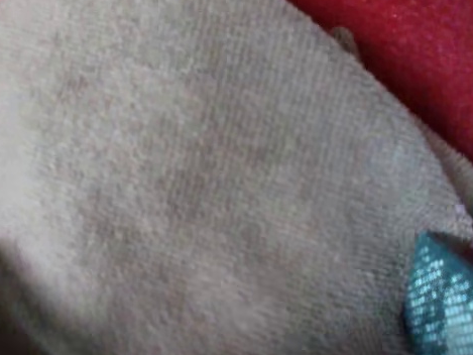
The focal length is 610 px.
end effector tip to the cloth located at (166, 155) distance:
1 inch
